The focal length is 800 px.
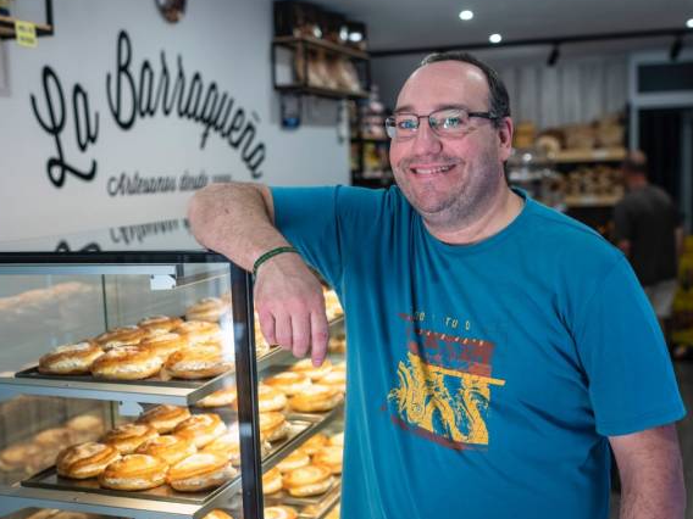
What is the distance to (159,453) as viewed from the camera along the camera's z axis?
2.15 meters

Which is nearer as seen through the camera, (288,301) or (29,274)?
(288,301)

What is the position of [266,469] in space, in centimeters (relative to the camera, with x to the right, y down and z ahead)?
(-21, 56, 213)

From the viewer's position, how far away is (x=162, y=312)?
226 centimetres

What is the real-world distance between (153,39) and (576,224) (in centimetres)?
306

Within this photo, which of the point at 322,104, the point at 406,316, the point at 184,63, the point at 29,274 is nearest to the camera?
the point at 406,316

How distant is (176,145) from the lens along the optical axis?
13.9ft

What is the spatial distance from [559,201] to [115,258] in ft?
23.2

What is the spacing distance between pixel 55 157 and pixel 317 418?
1.62 metres

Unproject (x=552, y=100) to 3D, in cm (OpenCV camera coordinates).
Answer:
(230, -178, 895)

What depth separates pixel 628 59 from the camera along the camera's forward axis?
27.9ft

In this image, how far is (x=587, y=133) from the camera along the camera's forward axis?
28.3ft

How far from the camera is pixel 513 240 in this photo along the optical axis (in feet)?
4.91

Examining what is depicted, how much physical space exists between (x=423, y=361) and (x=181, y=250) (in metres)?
0.65

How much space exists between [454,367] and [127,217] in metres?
2.63

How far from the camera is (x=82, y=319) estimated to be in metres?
2.35

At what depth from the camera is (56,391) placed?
2029mm

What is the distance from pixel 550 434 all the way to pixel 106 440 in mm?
1348

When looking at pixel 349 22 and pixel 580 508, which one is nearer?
pixel 580 508

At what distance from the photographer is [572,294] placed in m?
1.42

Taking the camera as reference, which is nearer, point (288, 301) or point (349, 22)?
point (288, 301)

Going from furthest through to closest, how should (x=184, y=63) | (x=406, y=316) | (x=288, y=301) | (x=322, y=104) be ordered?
(x=322, y=104) > (x=184, y=63) > (x=406, y=316) > (x=288, y=301)

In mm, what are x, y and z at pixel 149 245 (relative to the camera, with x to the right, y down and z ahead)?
(-572, -41, 2315)
